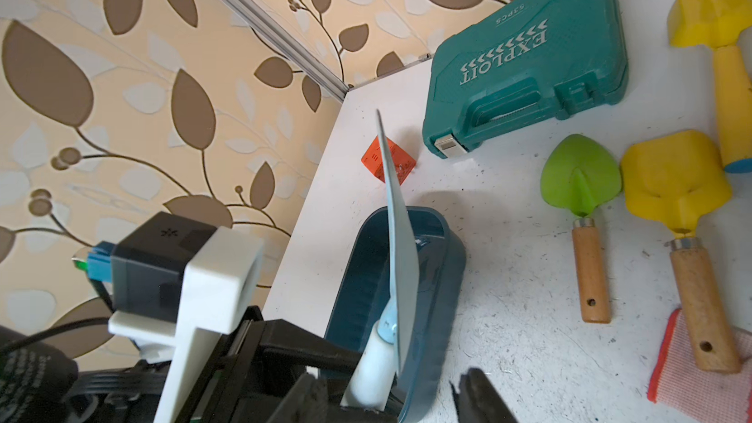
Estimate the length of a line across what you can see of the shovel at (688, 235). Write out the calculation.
Actual size ≈ 18.0 cm
Endpoints: (662, 137), (726, 373)
Size in pixels = sqrt((726 - 662)^2 + (373 - 137)^2) = 245 px
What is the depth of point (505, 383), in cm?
30.4
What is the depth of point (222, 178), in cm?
68.3
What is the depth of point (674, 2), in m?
0.319
